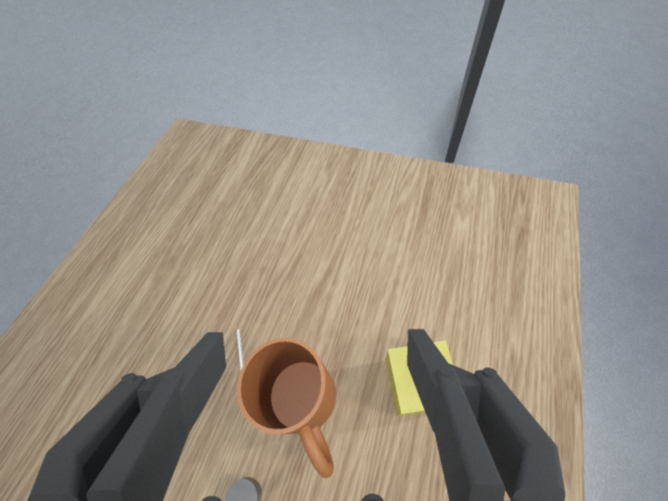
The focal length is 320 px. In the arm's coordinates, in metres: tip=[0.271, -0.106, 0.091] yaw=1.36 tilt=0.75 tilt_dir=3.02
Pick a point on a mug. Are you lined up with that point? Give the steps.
Mug: at (289, 395)
Where the gripper would land if lowered vertically: (342, 391)
Offset right in the image ≈ -0.053 m
Offset up in the image ≈ -0.003 m
Image right, in the arm's axes = (cos(yaw), sin(yaw)) = (cos(1.36), sin(1.36)) = (0.209, 0.978)
Image up, in the arm's axes = (-sin(yaw), cos(yaw)) = (-0.978, 0.209)
Move = offset right * image right + offset up * image up = -0.053 * (0.209, 0.978) + (-0.003) * (-0.978, 0.209) = (-0.008, -0.052) m
New position = tip + move = (0.271, -0.106) + (-0.008, -0.052) = (0.263, -0.158) m
Length of the move = sqrt((-0.008)^2 + (-0.052)^2) = 0.053 m
Lined up (within 0.02 m)? 0.053 >= 0.02, so no
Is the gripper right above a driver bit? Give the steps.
Driver bit: at (239, 348)
Where the gripper would land if lowered vertically: (342, 391)
Offset right in the image ≈ -0.110 m
Offset up in the image ≈ 0.045 m
Image right, in the arm's axes = (cos(yaw), sin(yaw)) = (cos(1.36), sin(1.36)) = (0.209, 0.978)
Image up, in the arm's axes = (-sin(yaw), cos(yaw)) = (-0.978, 0.209)
Move = offset right * image right + offset up * image up = -0.110 * (0.209, 0.978) + 0.045 * (-0.978, 0.209) = (-0.067, -0.098) m
New position = tip + move = (0.271, -0.106) + (-0.067, -0.098) = (0.204, -0.204) m
Length of the move = sqrt((-0.067)^2 + (-0.098)^2) = 0.119 m
Lined up (within 0.02 m)? 0.119 >= 0.02, so no
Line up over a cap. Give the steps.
Cap: at (244, 490)
Where the gripper would land if lowered vertically: (342, 391)
Offset right in the image ≈ -0.086 m
Offset up in the image ≈ -0.077 m
Image right, in the arm's axes = (cos(yaw), sin(yaw)) = (cos(1.36), sin(1.36)) = (0.209, 0.978)
Image up, in the arm's axes = (-sin(yaw), cos(yaw)) = (-0.978, 0.209)
Move = offset right * image right + offset up * image up = -0.086 * (0.209, 0.978) + (-0.077) * (-0.978, 0.209) = (0.057, -0.100) m
New position = tip + move = (0.271, -0.106) + (0.057, -0.100) = (0.328, -0.206) m
Length of the move = sqrt(0.057^2 + (-0.100)^2) = 0.115 m
Lined up before the move (within 0.02 m)? 0.115 >= 0.02, so no
